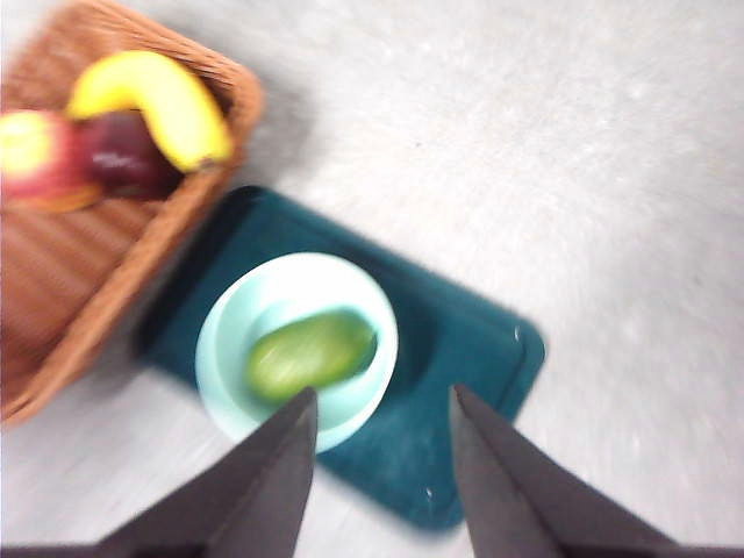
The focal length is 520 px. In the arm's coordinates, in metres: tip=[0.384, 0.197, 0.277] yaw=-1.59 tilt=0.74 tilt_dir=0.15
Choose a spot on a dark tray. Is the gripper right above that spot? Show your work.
Dark tray: at (458, 337)
Going straight down, the gripper lands at: (432, 447)
Offset right in the image ≈ 0.021 m
Offset up in the image ≈ 0.073 m
Image right, in the arm's axes = (cos(yaw), sin(yaw)) = (cos(-1.59), sin(-1.59)) = (-0.019, -1.000)
Image up, in the arm's axes = (-sin(yaw), cos(yaw)) = (1.000, -0.019)
Move = offset right × image right + offset up × image up = 0.021 × (-0.019, -1.000) + 0.073 × (1.000, -0.019) = (0.073, -0.022) m
Target = tip + move = (0.384, 0.197) + (0.073, -0.022) = (0.457, 0.175) m
Distance to move = √(0.073² + (-0.022)²) = 0.076 m
Lined up (within 0.02 m)? 0.076 ≥ 0.02, so no
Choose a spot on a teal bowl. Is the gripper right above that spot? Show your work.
Teal bowl: at (298, 285)
Going straight down, the gripper lands at: (432, 447)
Offset right in the image ≈ -0.085 m
Offset up in the image ≈ 0.100 m
Image right, in the arm's axes = (cos(yaw), sin(yaw)) = (cos(-1.59), sin(-1.59)) = (-0.019, -1.000)
Image up, in the arm's axes = (-sin(yaw), cos(yaw)) = (1.000, -0.019)
Move = offset right × image right + offset up × image up = -0.085 × (-0.019, -1.000) + 0.100 × (1.000, -0.019) = (0.102, 0.083) m
Target = tip + move = (0.384, 0.197) + (0.102, 0.083) = (0.486, 0.280) m
Distance to move = √(0.102² + 0.083²) = 0.132 m
Lined up (within 0.02 m)? 0.132 ≥ 0.02, so no
